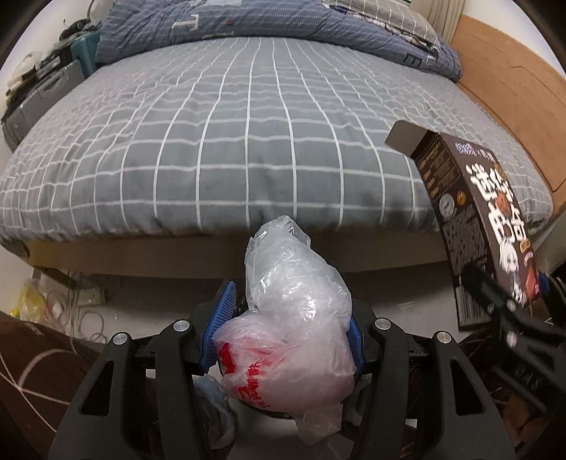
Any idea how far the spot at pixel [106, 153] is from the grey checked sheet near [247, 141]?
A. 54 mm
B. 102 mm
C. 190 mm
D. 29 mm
C
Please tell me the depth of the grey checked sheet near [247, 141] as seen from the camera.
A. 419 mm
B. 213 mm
B
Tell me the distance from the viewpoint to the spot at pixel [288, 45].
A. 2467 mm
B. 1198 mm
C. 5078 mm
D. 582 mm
D
